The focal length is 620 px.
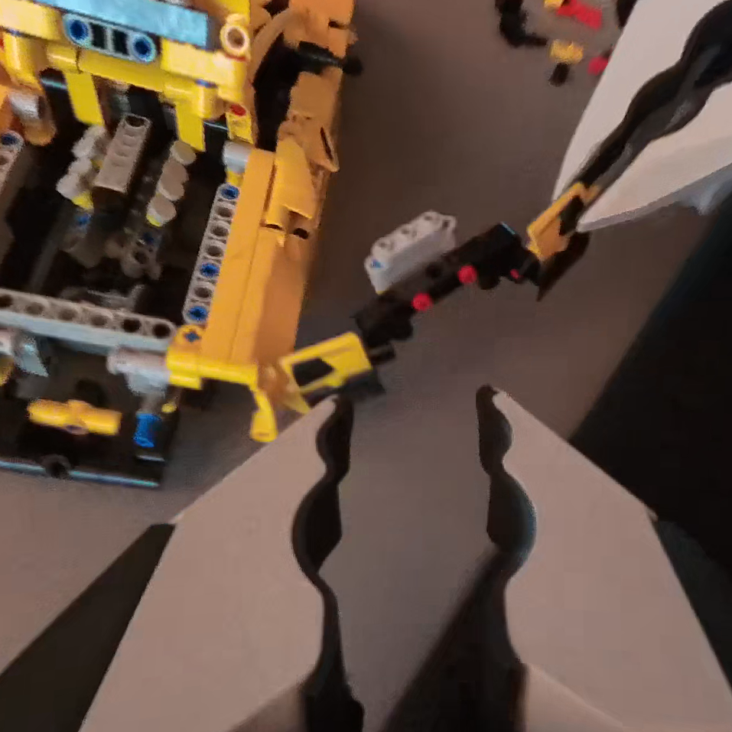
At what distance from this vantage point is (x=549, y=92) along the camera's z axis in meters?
0.35

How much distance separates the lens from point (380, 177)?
11.60 inches

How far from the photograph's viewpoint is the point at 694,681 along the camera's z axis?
6.2 cm

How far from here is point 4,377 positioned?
0.620ft

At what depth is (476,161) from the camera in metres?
0.31

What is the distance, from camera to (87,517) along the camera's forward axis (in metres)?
0.19

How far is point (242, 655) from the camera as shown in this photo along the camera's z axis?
0.07m

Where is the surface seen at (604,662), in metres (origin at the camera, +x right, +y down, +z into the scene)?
(0.029, 0.035, 0.066)

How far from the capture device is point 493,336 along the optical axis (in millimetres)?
259

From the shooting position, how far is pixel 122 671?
7.0 cm
